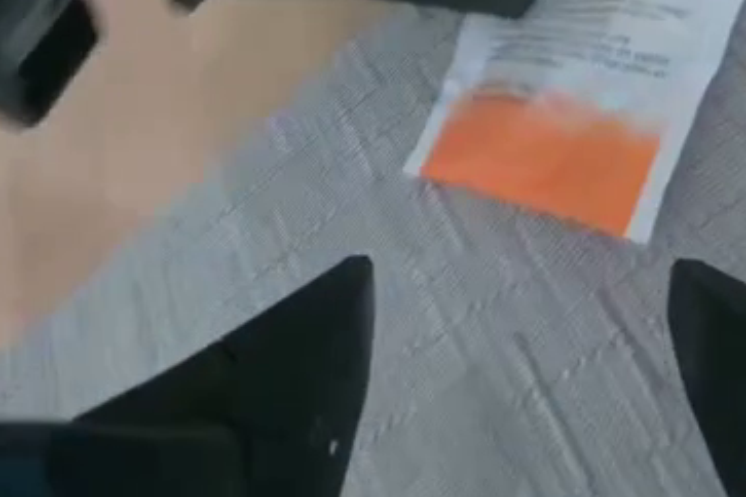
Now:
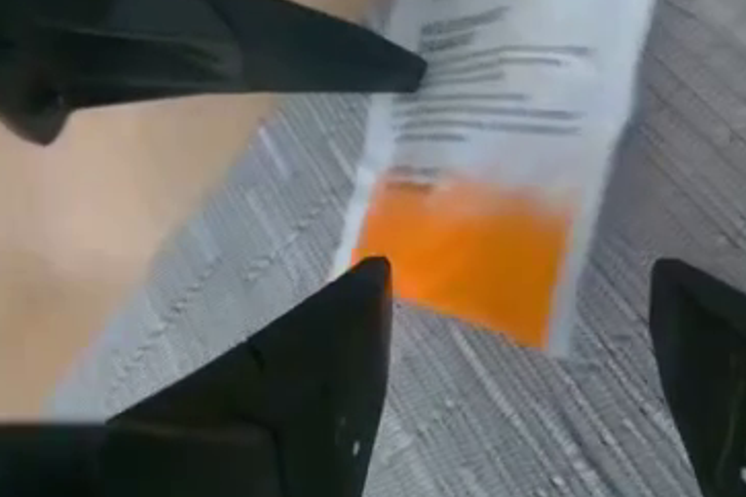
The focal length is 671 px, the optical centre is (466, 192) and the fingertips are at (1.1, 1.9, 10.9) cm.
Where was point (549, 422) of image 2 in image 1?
[600, 304]
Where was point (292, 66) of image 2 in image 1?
out of view
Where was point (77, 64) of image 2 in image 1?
out of view
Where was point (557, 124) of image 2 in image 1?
[651, 66]
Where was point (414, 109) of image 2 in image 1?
[516, 35]
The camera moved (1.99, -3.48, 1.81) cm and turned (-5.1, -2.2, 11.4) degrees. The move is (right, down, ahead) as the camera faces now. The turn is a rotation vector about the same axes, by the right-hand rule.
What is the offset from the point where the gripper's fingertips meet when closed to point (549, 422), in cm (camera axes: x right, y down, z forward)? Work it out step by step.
In image 1: (600, 304)
Lens distortion: small
Corrected for the turn = (600, 304) rotated by (5.1, 2.2, -11.4) degrees = (639, 213)
Disparity in y = 213 − 422 = -209 px
Pixels from centre = 213 − 192 = 21 px
Depth = (focal length × move down − pixels from centre × move ahead) ÷ disparity = (671 × (-3.48) − 21 × 1.81) ÷ (-209) = (-2335.08 − 38.01) ÷ (-209) = -2373.09 ÷ (-209) = 11.4 cm
Right of the camera = (x − centre x) × depth ÷ focal length = (549 − 466) × 11.4 ÷ 671 = 1.4 cm
Down from the camera = (y − centre y) × depth ÷ focal length = (422 − 192) × 11.4 ÷ 671 = 3.9 cm
Offset = (right, down, depth) − fingertips = (1.4, 3.9, 11.4) − (1.1, 1.9, 10.9) = (0.3, 2.0, 0.5) cm
Between the fingers? no
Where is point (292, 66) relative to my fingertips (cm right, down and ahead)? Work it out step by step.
In image 1: out of view, so can't triangulate
Depth by eye ≈ 12.2 cm
Right of the camera = (x − centre x) × depth ÷ focal length = (292 − 466) × 12.2 ÷ 671 = -3.2 cm
Down from the camera = (y − centre y) × depth ÷ focal length = (66 − 192) × 12.2 ÷ 671 = -2.3 cm
Offset = (right, down, depth) − fingertips = (-3.2, -2.3, 12.2) − (1.1, 1.9, 10.9) = (-4.3, -4.2, 1.3) cm
Between the fingers? no
